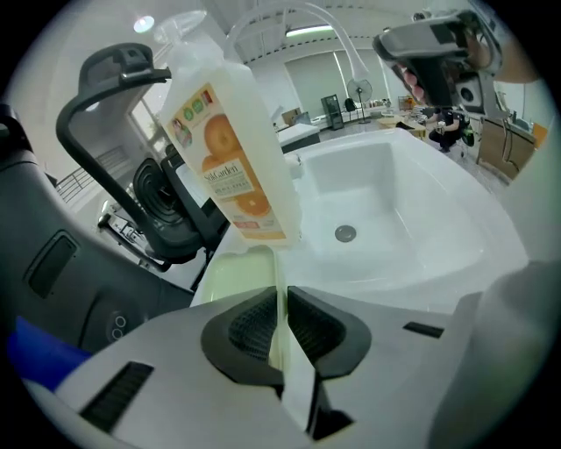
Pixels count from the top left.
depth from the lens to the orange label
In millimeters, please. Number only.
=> 112
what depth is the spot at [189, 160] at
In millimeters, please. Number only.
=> 120
